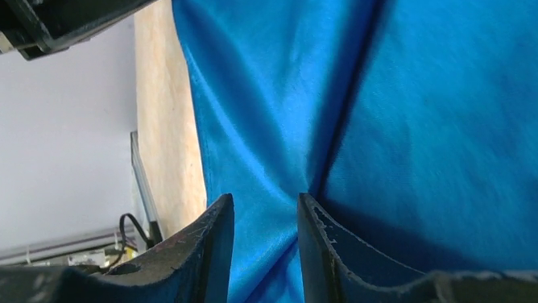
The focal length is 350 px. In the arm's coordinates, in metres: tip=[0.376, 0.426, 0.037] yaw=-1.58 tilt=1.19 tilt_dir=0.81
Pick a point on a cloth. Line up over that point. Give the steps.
Cloth: at (402, 77)
Spot straight below the gripper: (288, 196)
Gap right in the picture ≈ 0.057 m
Gap up in the picture ≈ 0.051 m
Picture right, in the arm's axes = (cos(yaw), sin(yaw)) = (cos(-1.58), sin(-1.58)) = (-0.009, -1.000)
Picture up, in the arm's axes = (-sin(yaw), cos(yaw)) = (1.000, -0.009)
Move = gap right * picture right + gap up * picture up = 0.057 * (-0.009, -1.000) + 0.051 * (1.000, -0.009) = (0.050, -0.057) m
Goal = tip + move = (0.376, 0.426) + (0.050, -0.057) = (0.426, 0.369) m
Length of the move = sqrt(0.050^2 + (-0.057)^2) = 0.076 m
Lined up before moving (within 0.02 m)? 0.076 >= 0.02, so no
